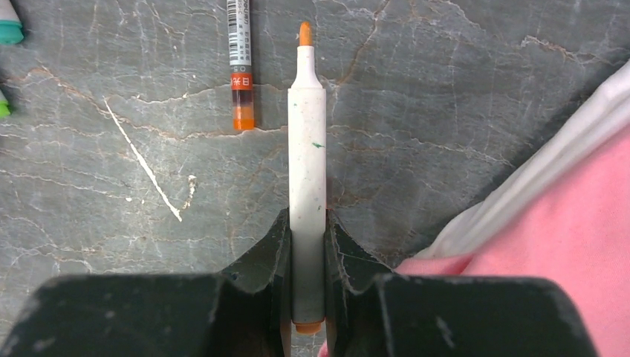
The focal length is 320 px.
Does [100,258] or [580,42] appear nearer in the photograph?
[580,42]

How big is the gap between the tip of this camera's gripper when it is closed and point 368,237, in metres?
0.04

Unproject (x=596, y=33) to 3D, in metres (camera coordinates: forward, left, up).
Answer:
(0.144, -0.128, 0.066)

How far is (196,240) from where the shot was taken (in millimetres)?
166

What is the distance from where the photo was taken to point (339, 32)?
145 mm

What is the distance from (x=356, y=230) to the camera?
0.16 meters

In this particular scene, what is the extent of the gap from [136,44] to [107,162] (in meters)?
0.06

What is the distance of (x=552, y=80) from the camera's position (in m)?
0.15

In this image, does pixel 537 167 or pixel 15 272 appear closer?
pixel 537 167

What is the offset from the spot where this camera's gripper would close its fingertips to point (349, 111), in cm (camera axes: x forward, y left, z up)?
(0.2, -1.9, 4.9)

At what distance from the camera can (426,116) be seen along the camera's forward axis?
152mm

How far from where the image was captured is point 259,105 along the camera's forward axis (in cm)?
15.2

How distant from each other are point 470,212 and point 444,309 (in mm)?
141

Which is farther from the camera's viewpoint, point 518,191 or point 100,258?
point 100,258

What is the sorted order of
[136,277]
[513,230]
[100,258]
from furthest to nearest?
[100,258] → [513,230] → [136,277]

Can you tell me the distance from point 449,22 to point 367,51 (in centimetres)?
3.9

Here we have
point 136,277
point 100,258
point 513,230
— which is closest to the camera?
point 136,277

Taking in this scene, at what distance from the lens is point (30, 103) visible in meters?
0.15

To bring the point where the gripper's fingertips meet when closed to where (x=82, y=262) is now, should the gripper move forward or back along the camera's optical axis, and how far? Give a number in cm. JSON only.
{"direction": "forward", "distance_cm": 1.9}

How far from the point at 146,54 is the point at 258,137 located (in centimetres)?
6.3

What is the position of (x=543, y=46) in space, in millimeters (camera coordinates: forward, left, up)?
(146, -105, 61)

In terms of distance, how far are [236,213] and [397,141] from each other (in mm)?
88

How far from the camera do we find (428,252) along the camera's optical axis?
0.505 feet

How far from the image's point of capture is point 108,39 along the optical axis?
0.478 feet

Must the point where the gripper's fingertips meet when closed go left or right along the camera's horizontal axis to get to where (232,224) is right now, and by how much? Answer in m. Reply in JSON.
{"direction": "left", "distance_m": 0.040}

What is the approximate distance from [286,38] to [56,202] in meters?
0.14

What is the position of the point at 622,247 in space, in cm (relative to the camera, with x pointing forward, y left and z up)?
(13.2, -12.8, -2.8)
